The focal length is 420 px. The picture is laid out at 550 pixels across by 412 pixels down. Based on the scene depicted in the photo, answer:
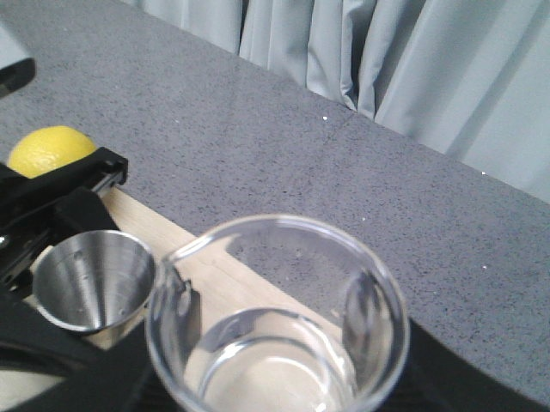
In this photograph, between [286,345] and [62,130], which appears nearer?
[286,345]

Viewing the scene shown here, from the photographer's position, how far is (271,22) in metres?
0.579

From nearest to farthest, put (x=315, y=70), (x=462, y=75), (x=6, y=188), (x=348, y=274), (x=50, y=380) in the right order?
(x=348, y=274) → (x=6, y=188) → (x=50, y=380) → (x=462, y=75) → (x=315, y=70)

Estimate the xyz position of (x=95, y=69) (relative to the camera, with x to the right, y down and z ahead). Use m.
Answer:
(-0.232, -0.163, 0.540)

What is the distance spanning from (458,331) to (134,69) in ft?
1.599

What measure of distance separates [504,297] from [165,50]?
529mm

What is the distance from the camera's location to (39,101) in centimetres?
47.1

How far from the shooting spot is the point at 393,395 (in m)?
0.082

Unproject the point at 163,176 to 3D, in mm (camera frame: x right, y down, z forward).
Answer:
(-116, -21, 427)

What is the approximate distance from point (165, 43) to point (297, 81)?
0.204 metres

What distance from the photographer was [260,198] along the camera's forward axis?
1.420ft

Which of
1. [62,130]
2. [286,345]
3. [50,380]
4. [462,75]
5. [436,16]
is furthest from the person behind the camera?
[462,75]

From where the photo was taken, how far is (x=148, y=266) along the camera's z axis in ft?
0.615

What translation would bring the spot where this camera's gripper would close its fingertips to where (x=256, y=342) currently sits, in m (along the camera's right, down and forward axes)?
(-0.007, 0.012, 0.010)

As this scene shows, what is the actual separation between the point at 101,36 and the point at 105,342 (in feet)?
1.792

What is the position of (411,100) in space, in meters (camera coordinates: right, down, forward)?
(0.172, -0.124, 0.546)

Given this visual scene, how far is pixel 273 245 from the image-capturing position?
101 millimetres

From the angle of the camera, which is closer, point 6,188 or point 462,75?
point 6,188

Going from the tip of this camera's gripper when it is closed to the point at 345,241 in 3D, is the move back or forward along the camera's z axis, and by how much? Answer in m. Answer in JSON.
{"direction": "back", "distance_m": 0.022}

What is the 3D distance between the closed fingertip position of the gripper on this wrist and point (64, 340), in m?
0.101

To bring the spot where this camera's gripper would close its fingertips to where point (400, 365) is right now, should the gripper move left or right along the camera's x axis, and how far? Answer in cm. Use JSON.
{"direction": "right", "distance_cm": 2.2}

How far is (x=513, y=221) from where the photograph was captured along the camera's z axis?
489mm

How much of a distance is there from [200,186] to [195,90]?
18.2 cm

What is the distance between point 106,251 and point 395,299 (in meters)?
0.147

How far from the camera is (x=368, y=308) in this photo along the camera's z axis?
9.8 cm

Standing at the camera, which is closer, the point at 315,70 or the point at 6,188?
the point at 6,188

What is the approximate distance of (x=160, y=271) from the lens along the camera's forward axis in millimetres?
90
